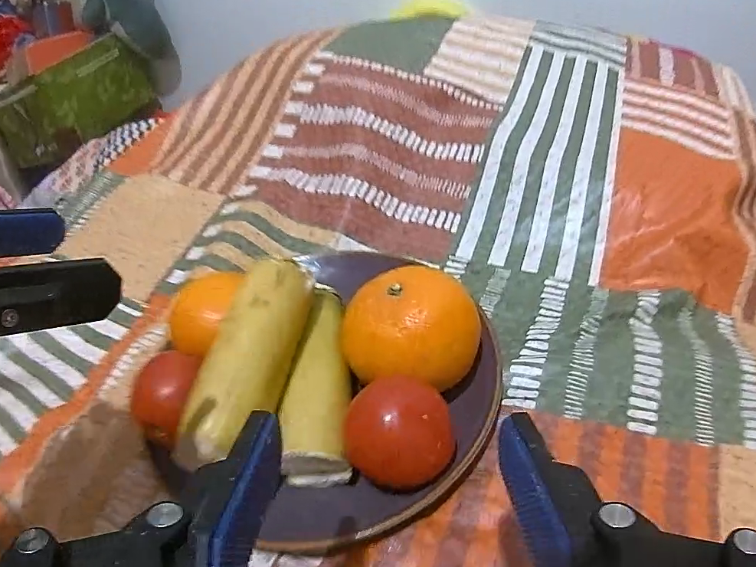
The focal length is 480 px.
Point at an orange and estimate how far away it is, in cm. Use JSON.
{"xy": [415, 324], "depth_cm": 20.8}
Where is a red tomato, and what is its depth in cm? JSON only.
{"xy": [398, 424], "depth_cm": 17.8}
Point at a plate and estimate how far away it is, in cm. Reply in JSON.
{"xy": [305, 522], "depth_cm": 18.5}
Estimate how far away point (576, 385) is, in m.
0.223
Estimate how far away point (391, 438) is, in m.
0.178
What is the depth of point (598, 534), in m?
0.070
